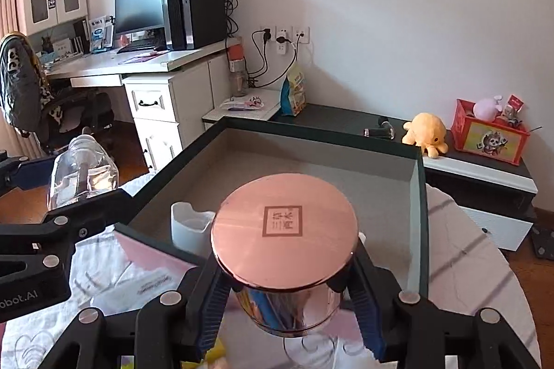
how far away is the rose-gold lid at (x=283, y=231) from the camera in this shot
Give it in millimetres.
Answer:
around 88 mm
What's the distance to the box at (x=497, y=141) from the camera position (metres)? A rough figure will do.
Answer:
around 0.94 m
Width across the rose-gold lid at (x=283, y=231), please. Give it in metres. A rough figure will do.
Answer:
around 0.05 m
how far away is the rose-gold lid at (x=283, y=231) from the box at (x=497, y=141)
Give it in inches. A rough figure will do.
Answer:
around 48 in
